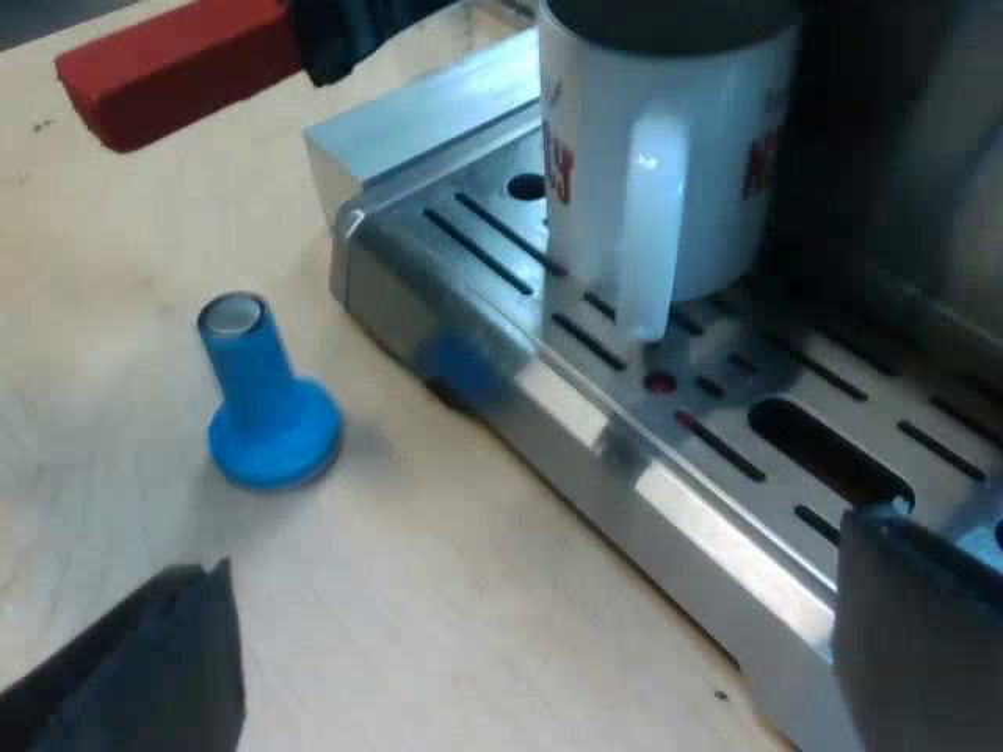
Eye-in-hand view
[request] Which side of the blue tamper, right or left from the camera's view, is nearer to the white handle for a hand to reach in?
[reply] Right
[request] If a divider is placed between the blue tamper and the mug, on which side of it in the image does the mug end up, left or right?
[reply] Right
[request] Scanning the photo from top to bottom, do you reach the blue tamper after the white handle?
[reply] Yes
